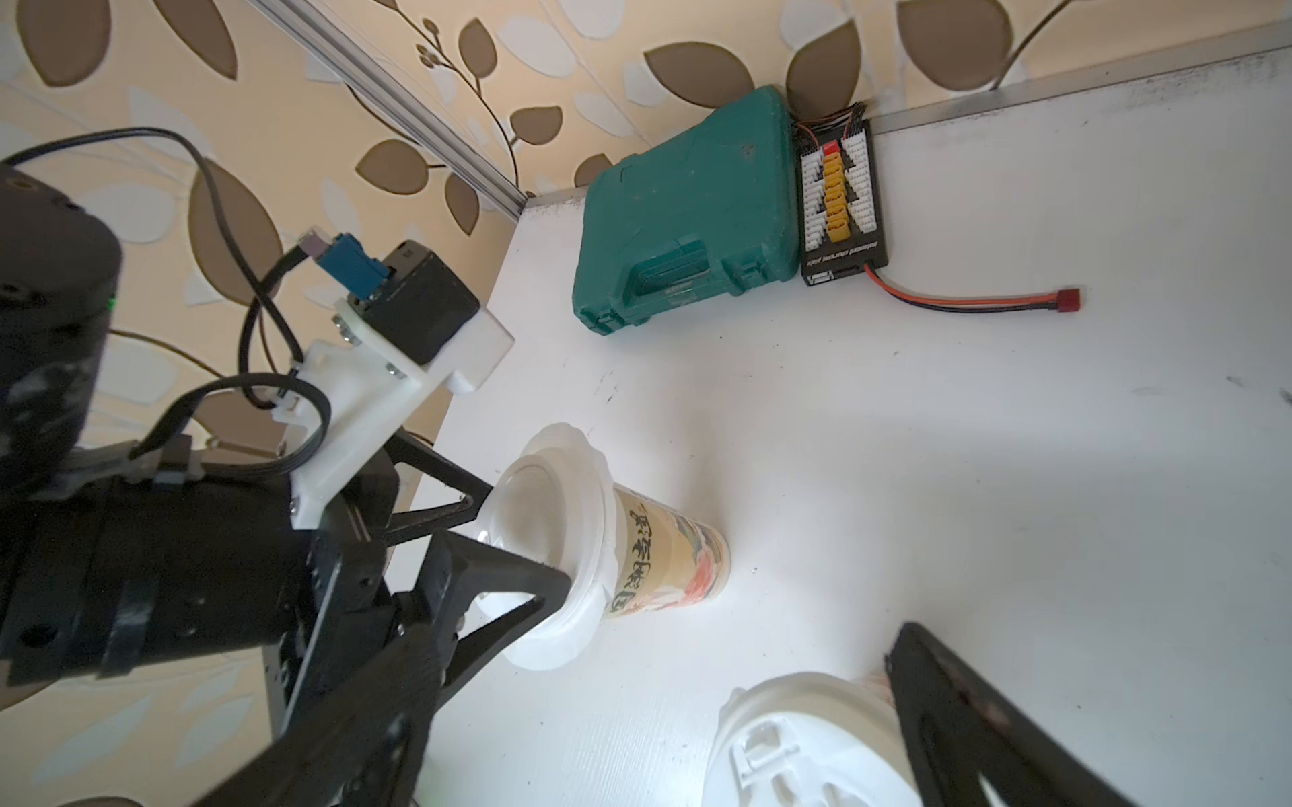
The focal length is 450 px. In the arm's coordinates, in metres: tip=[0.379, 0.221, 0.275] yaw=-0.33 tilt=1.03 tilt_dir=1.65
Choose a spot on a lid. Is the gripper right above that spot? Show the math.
Lid: at (809, 735)
Spot straight below the gripper: (880, 636)
Gap right in the image ≈ 0.003 m
Gap up in the image ≈ -0.025 m
Image right, in the arm's axes = (cos(yaw), sin(yaw)) = (cos(-0.33), sin(-0.33)) = (0.946, -0.324)
Image up, in the arm's axes = (-sin(yaw), cos(yaw)) = (0.324, 0.946)
Move = gap right × image right + gap up × image up = 0.003 × (0.946, -0.324) + (-0.025) × (0.324, 0.946) = (-0.005, -0.025) m
New position = tip + move = (0.379, 0.221) + (-0.005, -0.025) = (0.374, 0.196) m
Length of the move = √((-0.005)² + (-0.025)²) = 0.025 m
Lined up (within 0.02 m)? 0.025 ≥ 0.02, so no
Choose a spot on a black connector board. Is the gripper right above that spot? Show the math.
Black connector board: at (832, 259)
Spot straight below the gripper: (880, 636)
Gap right in the image ≈ 0.014 m (measured in the arm's xy plane; from this camera angle, the point appears left of the landing spot)
Gap up in the image ≈ 0.270 m
Image right, in the arm's axes = (cos(yaw), sin(yaw)) = (cos(-0.33), sin(-0.33)) = (0.946, -0.324)
Image up, in the arm's axes = (-sin(yaw), cos(yaw)) = (0.324, 0.946)
Move = gap right × image right + gap up × image up = 0.014 × (0.946, -0.324) + 0.270 × (0.324, 0.946) = (0.101, 0.251) m
New position = tip + move = (0.379, 0.221) + (0.101, 0.251) = (0.480, 0.472) m
Length of the move = √(0.101² + 0.251²) = 0.271 m
Lined up (within 0.02 m)? 0.271 ≥ 0.02, so no
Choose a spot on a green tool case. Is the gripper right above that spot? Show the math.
Green tool case: at (693, 211)
Spot straight below the gripper: (880, 636)
Gap right in the image ≈ -0.096 m
Gap up in the image ≈ 0.347 m
Image right, in the arm's axes = (cos(yaw), sin(yaw)) = (cos(-0.33), sin(-0.33)) = (0.946, -0.324)
Image up, in the arm's axes = (-sin(yaw), cos(yaw)) = (0.324, 0.946)
Move = gap right × image right + gap up × image up = -0.096 × (0.946, -0.324) + 0.347 × (0.324, 0.946) = (0.022, 0.359) m
New position = tip + move = (0.379, 0.221) + (0.022, 0.359) = (0.401, 0.580) m
Length of the move = √(0.022² + 0.359²) = 0.360 m
Lined up (within 0.02 m)? 0.360 ≥ 0.02, so no
